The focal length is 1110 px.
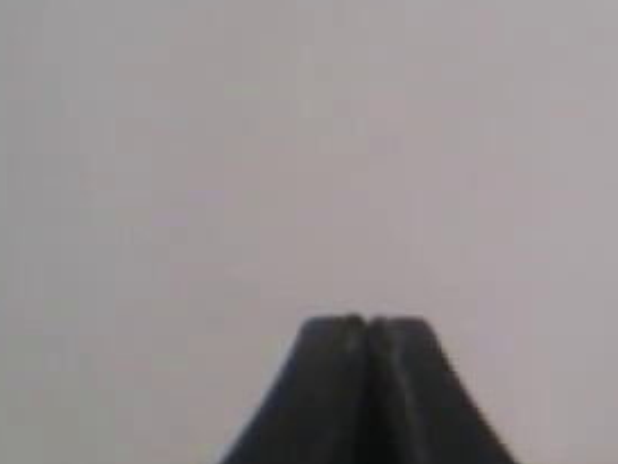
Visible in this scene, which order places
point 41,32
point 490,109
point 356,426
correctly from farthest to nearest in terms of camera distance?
point 490,109
point 41,32
point 356,426

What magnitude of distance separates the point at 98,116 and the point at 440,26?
19.2cm

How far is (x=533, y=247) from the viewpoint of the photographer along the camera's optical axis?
0.68 m

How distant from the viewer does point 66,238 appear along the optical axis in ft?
2.04

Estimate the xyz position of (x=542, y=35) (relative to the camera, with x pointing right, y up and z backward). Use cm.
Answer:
(13.2, 11.1, -61.8)

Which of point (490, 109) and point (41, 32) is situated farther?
point (490, 109)

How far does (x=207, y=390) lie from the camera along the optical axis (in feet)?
2.23

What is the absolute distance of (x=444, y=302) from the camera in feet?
2.25

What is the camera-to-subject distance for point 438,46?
0.61 meters

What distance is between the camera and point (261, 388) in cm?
68.6

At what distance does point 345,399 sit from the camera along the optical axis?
0.323ft

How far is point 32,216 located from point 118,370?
10.9 centimetres

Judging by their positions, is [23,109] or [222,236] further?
[222,236]

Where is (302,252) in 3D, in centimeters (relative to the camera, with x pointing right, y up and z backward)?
(-0.4, -1.2, -65.0)

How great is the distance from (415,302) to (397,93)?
135 millimetres

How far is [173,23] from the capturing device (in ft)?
1.89

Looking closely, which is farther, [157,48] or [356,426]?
[157,48]

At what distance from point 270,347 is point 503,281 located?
147 millimetres

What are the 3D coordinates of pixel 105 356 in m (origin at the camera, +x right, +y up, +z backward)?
(-0.116, -0.070, -0.659)

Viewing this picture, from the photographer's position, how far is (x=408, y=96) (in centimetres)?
62.1

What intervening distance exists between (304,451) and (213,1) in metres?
0.51

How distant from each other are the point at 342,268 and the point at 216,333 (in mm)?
83

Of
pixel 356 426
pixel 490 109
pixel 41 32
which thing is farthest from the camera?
pixel 490 109
